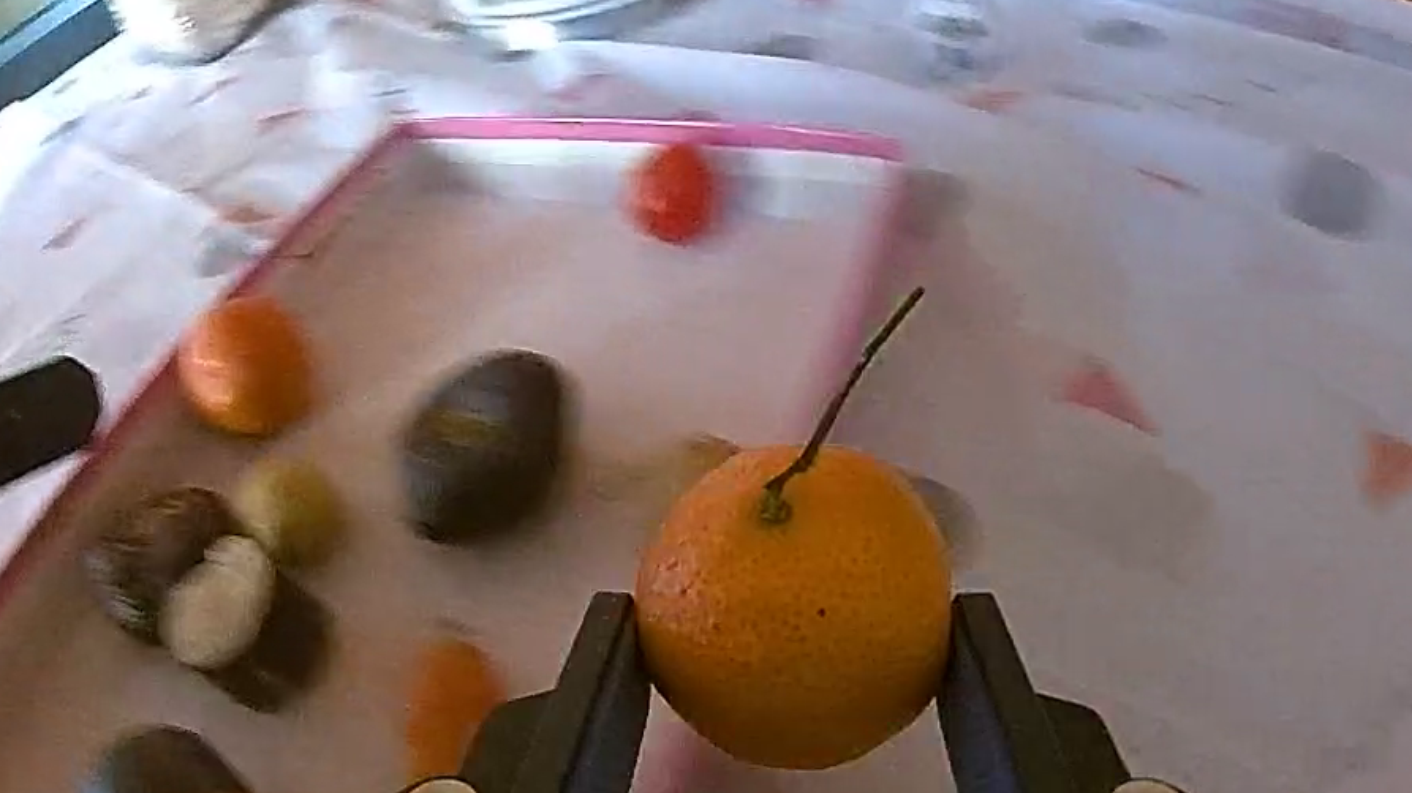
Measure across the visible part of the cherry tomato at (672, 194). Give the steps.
Physical size ≈ 2.9 cm
Edges: (672, 144), (672, 242)
Size in pixels = 242 - 144 = 98 px
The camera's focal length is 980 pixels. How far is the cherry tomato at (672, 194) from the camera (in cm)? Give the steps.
Distance = focal length × physical size / size in pixels = 980 × 2.9 / 98 = 29.0 cm
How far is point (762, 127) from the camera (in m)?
0.289
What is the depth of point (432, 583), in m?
0.210
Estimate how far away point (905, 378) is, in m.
0.247
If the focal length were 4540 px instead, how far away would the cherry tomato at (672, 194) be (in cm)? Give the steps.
Distance = focal length × physical size / size in pixels = 4540 × 2.9 / 98 = 134.3 cm
